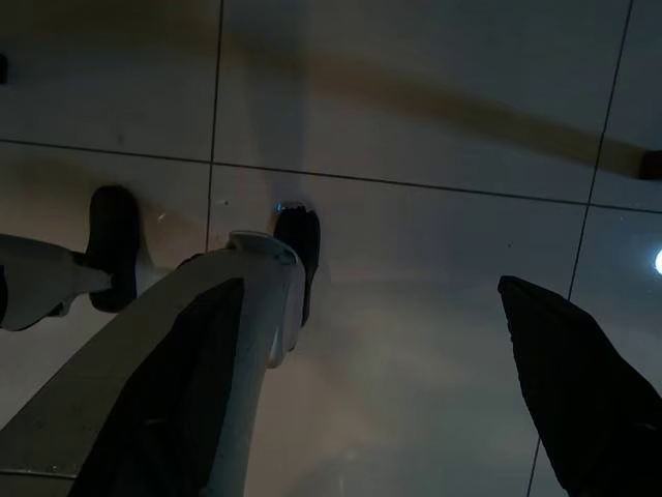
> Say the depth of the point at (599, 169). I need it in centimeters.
59.4 centimeters
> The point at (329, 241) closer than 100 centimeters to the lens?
yes
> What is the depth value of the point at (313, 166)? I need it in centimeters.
60.0 centimeters
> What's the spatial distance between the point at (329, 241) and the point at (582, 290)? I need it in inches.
14.9 inches
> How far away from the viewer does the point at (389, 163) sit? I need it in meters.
0.596 meters
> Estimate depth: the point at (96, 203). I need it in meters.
0.612 meters
